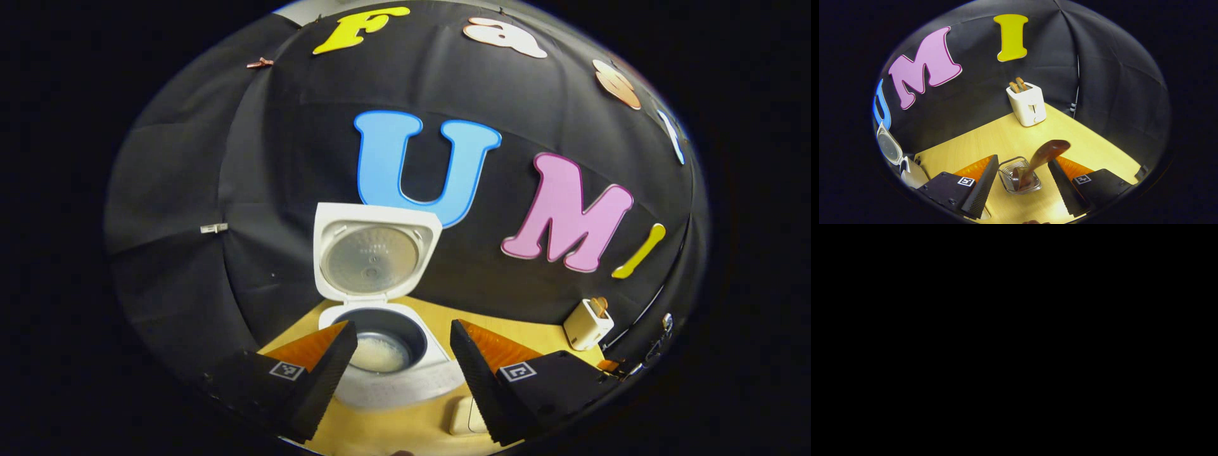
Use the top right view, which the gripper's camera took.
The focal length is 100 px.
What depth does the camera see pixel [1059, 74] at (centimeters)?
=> 50.7 centimeters
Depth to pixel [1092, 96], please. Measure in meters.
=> 0.459 meters
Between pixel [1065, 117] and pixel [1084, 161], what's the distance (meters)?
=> 0.253 meters
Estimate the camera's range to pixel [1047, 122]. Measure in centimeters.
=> 43.9 centimeters
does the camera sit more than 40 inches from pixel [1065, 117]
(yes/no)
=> no
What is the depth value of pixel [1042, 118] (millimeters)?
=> 437 millimeters
